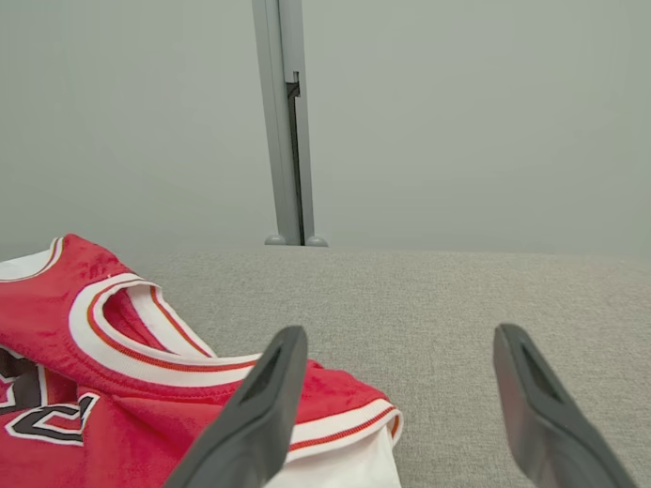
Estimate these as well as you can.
Operator: Does pixel [589, 114] fall at a range of less than 1200 mm from the camera? Write 1 for yes and 0 for no.
Robot: 1
Operator: camera to pixel [379, 288] distance pls
Robot: About 389 mm from the camera.
Operator: What's the distance from my viewpoint to pixel [596, 149]?
Robot: It's roughly 727 mm from the lens.
Operator: For this image, is the camera closer to pixel [600, 238] or not, when compared with pixel [438, 474]? Write 1 for yes and 0 for no.
Robot: 0
Operator: Please determine how far apart pixel [600, 238] and pixel [596, 149] are.
Robot: The distance is about 163 mm.
Operator: Where along the depth axis is pixel [121, 337], counting from the camera?
Robot: Close to 248 mm.
